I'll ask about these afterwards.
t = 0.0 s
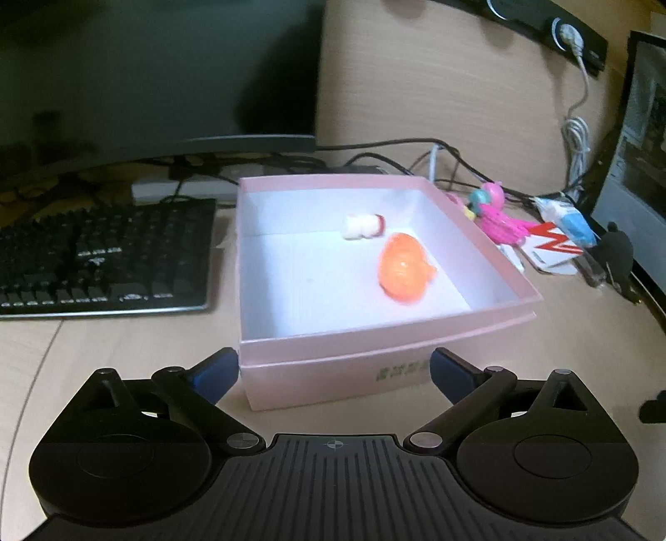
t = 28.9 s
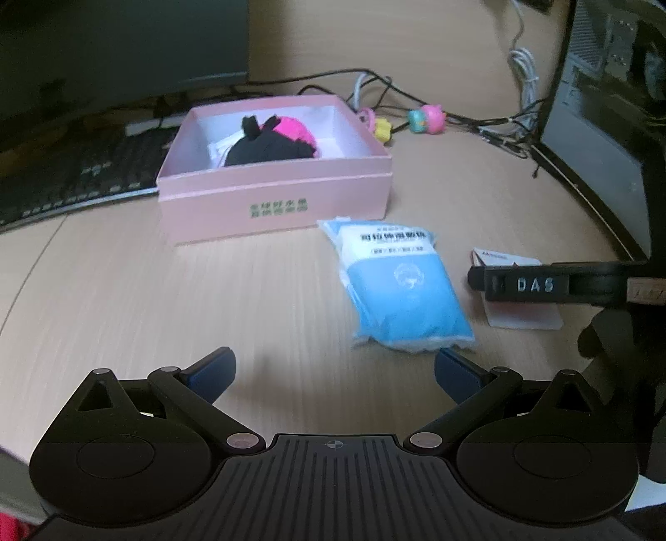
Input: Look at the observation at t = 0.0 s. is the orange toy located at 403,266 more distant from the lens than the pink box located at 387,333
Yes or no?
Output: Yes
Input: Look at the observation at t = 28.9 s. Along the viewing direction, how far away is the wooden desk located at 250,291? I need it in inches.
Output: Roughly 9 inches
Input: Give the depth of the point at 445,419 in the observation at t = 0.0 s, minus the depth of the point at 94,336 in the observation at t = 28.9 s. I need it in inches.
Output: -5 inches
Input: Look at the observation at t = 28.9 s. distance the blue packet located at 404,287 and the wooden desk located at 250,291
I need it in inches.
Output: Roughly 4 inches
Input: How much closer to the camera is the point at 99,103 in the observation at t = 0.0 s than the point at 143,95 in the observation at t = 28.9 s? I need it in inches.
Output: 4 inches
